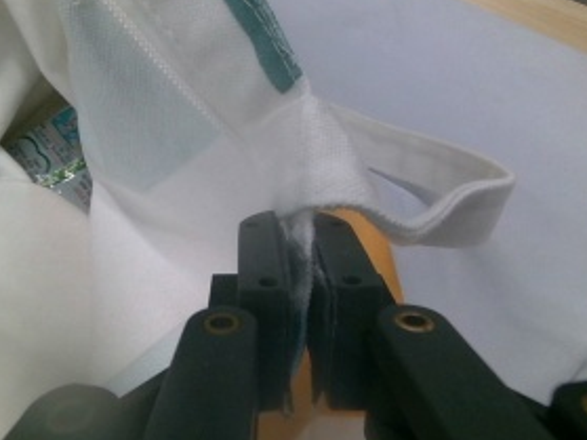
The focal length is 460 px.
- closer one (the surface at column 34, row 390, the surface at column 524, row 158): the surface at column 34, row 390
- closer one (the surface at column 13, row 300, the surface at column 539, row 123): the surface at column 13, row 300
- closer one (the surface at column 514, row 369, the surface at column 379, row 158): the surface at column 514, row 369
- viewer distance to the surface at column 533, row 156: 23.9cm
